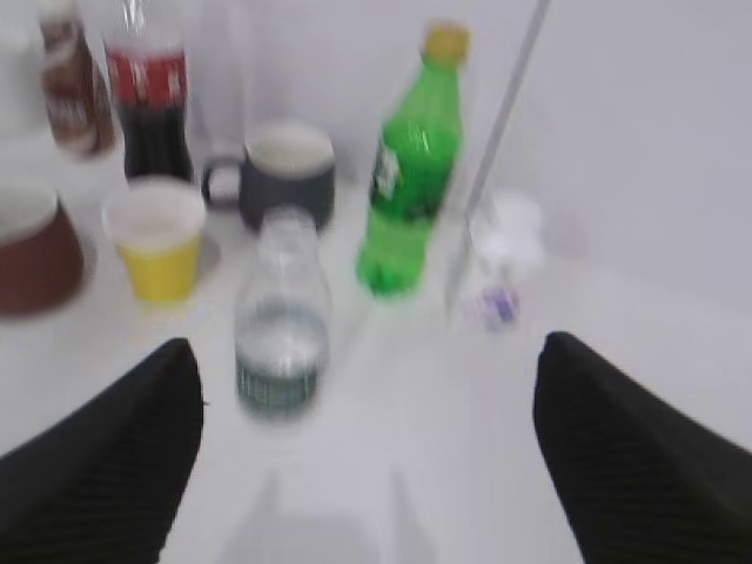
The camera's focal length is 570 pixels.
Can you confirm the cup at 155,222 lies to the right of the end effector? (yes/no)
No

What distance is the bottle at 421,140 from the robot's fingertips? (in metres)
0.290

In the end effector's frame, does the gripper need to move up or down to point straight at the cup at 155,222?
down

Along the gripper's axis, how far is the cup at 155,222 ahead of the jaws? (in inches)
12.6

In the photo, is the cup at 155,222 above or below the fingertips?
Above

